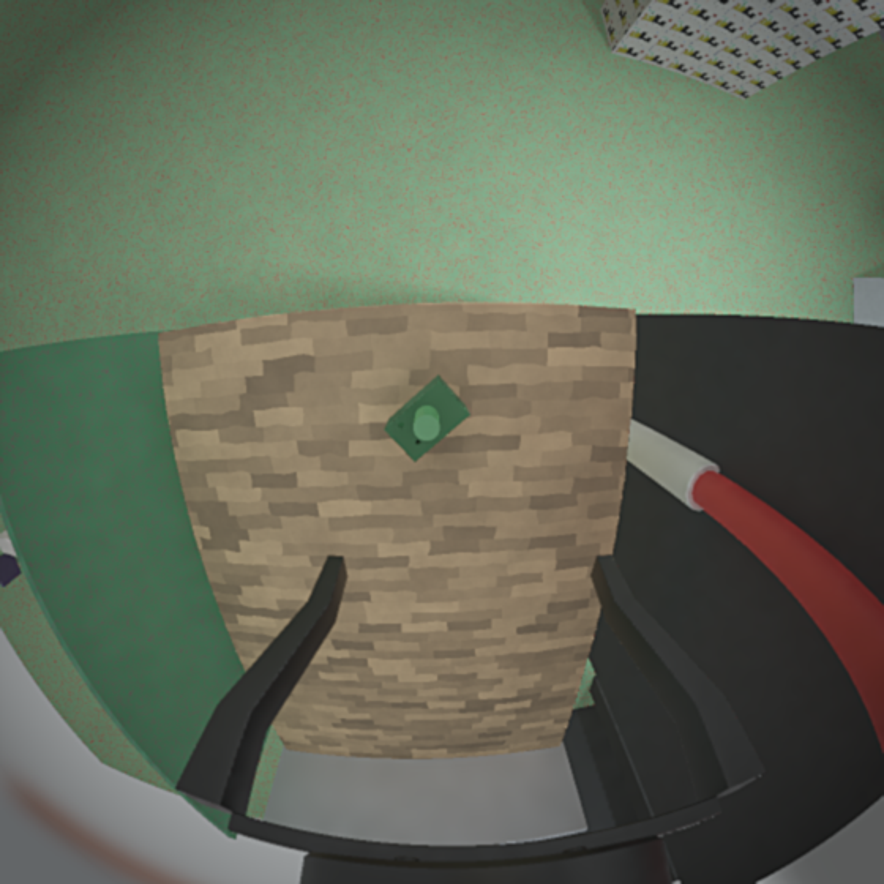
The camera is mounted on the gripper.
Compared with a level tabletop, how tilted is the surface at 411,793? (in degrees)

90 degrees

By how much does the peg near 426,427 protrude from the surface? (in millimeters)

55 mm

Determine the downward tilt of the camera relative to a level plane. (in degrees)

74 degrees

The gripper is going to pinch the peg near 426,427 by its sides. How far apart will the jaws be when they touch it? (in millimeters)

30 mm

